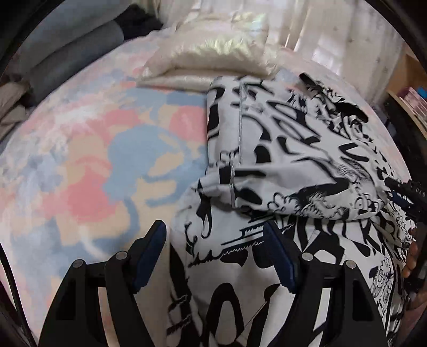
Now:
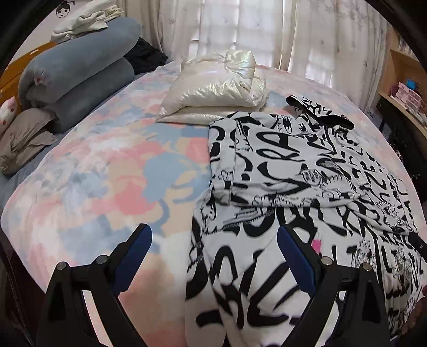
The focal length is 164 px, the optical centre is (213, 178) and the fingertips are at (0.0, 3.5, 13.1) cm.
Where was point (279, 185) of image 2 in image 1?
[304, 180]
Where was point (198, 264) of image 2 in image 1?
[184, 329]
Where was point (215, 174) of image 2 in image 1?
[213, 160]
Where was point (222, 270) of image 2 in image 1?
[221, 325]
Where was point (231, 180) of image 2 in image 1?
[233, 165]
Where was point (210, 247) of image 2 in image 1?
[201, 289]
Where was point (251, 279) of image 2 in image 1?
[263, 329]
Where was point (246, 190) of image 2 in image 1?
[262, 179]
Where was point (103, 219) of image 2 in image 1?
[53, 226]
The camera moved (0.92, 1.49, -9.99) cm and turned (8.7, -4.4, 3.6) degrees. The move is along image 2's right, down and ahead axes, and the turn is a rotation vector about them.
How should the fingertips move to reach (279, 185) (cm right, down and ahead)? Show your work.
In image 1: (304, 180)
Lens distortion: too large to triangulate
Depth ≈ 26.2 cm
Right of the camera ≈ 11.1 cm
Down from the camera ≈ 1.1 cm
From the fingertips = (right, down, depth) - fingertips = (11.1, 1.1, 26.2) - (0.0, 3.5, 13.1) = (11.1, -2.4, 13.1) cm
Between the fingers? no
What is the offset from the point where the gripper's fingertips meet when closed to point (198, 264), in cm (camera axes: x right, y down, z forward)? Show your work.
In image 1: (184, 329)
Lens distortion: too large to triangulate
Depth ≈ 16.0 cm
Right of the camera ≈ -1.6 cm
Down from the camera ≈ 9.3 cm
From the fingertips = (right, down, depth) - fingertips = (-1.6, 9.3, 16.0) - (0.0, 3.5, 13.1) = (-1.6, 5.8, 2.9) cm
Between the fingers? no
